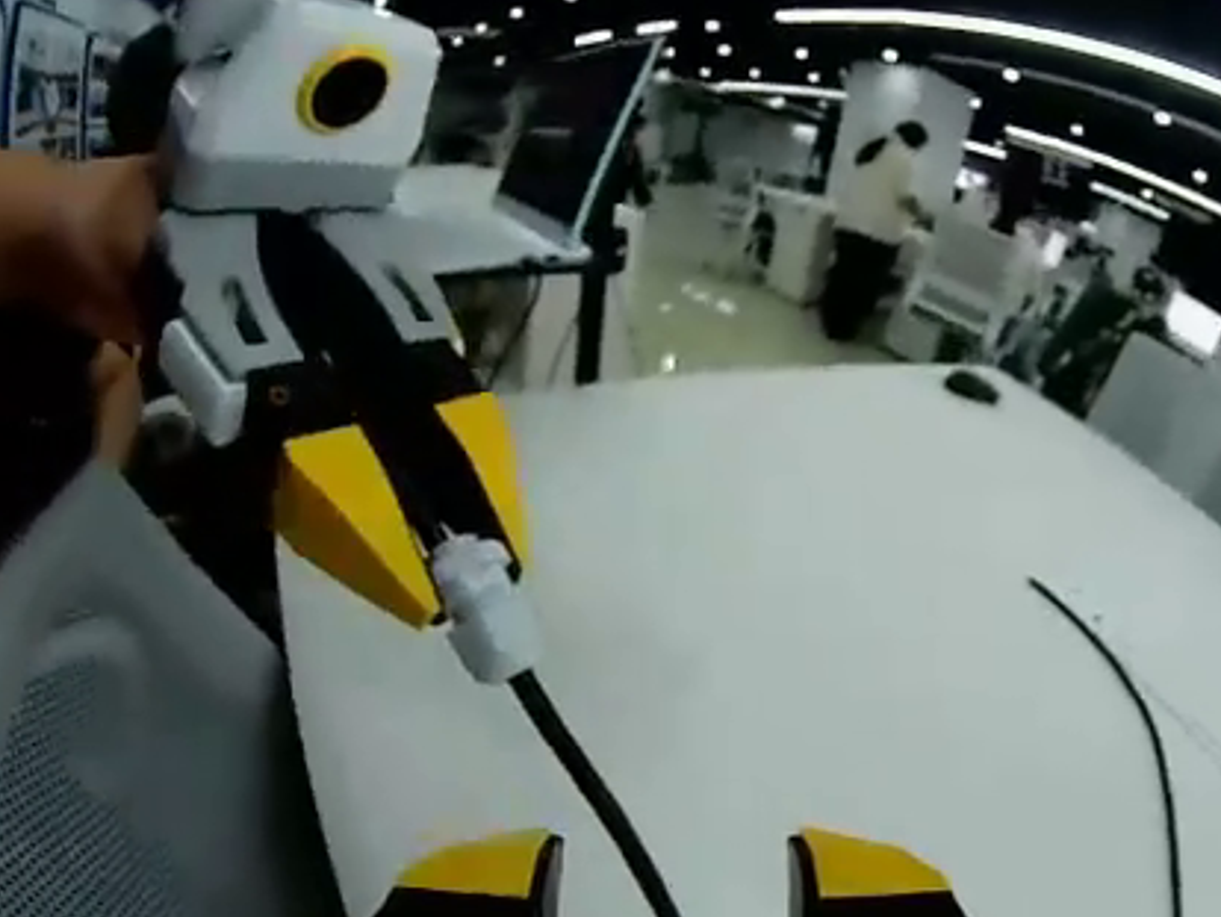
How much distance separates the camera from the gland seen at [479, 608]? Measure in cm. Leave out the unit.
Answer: 12.4
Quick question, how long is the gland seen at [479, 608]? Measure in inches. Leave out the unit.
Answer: 1.3
